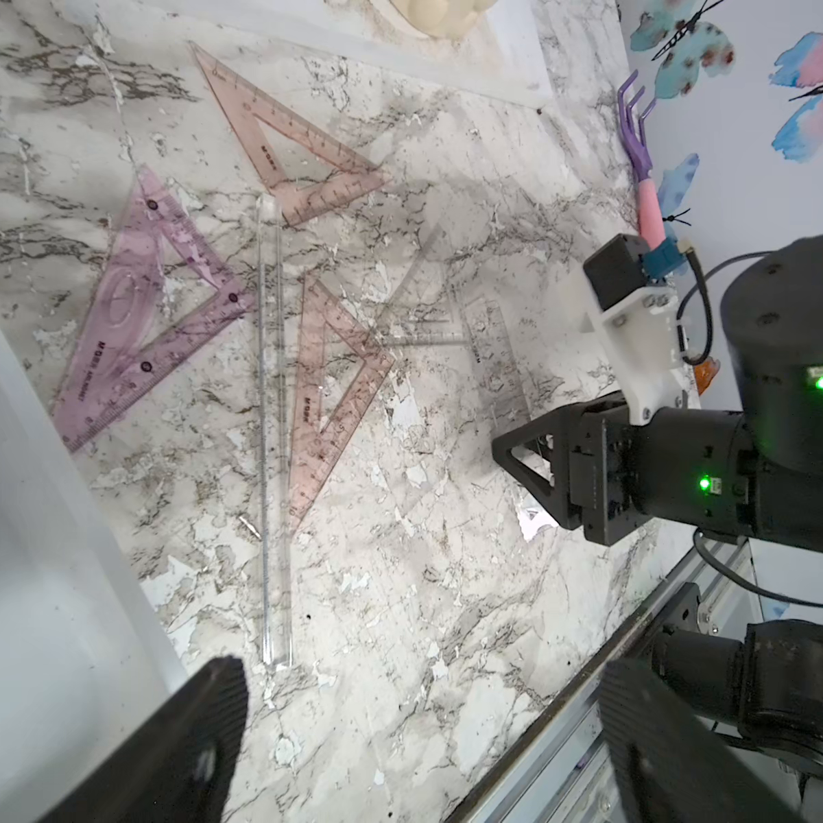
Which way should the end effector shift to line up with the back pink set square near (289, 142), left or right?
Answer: left
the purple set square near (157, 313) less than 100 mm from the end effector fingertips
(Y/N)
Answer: N
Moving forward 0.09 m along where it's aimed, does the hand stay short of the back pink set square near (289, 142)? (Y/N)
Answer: Y
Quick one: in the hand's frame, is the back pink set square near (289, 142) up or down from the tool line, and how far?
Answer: up 101 mm
